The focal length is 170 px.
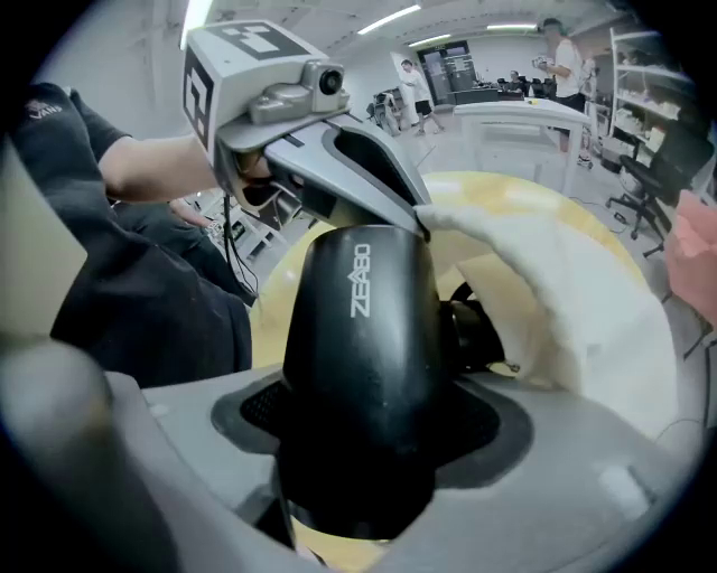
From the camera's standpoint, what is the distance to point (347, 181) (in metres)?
0.086

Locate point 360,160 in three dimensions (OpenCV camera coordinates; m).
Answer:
(-0.001, -0.091, 0.112)

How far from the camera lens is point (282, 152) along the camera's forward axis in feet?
0.251

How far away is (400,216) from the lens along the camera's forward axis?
96mm

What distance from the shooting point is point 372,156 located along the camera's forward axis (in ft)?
0.361

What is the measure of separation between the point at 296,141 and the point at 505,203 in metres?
0.300

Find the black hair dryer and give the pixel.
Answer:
[364,368]

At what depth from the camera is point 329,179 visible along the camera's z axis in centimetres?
8.2

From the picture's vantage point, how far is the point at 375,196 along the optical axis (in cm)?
9.1

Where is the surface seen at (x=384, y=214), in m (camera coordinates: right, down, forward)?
(0.013, -0.038, 0.091)

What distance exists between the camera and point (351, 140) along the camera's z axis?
10.5 centimetres

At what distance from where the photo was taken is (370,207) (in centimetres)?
8.8
